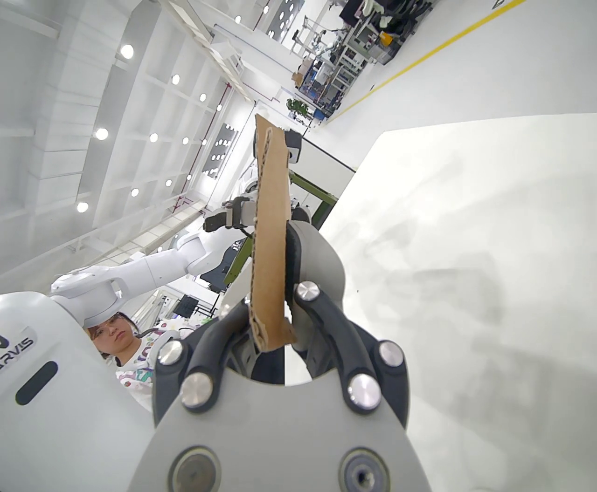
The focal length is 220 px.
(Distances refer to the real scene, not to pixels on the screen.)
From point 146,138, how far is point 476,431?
6217 millimetres

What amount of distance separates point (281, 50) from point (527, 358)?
5433 millimetres

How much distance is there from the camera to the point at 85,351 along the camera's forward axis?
363 mm

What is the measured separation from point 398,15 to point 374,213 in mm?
3710

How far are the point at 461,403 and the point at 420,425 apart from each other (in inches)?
1.92

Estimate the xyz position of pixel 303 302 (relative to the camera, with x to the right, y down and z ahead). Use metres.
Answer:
(0.003, 0.025, 0.082)

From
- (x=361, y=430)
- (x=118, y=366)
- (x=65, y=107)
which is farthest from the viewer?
(x=65, y=107)

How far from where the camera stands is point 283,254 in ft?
0.32

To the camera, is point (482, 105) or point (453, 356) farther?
point (482, 105)

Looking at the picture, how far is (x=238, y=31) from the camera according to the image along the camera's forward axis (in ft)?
13.27

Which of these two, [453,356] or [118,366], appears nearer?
[453,356]

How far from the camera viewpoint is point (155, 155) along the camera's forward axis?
536.5cm

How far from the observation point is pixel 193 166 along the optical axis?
21.741ft

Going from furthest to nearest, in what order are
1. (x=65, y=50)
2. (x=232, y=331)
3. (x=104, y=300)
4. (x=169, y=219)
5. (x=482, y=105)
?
1. (x=169, y=219)
2. (x=65, y=50)
3. (x=482, y=105)
4. (x=104, y=300)
5. (x=232, y=331)

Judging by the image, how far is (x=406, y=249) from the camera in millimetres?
336

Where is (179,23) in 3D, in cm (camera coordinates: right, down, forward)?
(-196.2, -359.2, 354.2)

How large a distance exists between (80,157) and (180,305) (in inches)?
139.11

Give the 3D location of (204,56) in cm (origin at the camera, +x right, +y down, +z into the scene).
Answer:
(-197.7, -389.6, 471.8)

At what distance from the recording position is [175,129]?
5433mm

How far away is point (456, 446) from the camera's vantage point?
16.3cm

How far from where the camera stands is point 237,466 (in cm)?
4.5

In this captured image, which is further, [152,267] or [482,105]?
[482,105]

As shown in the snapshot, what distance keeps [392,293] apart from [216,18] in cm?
565.6
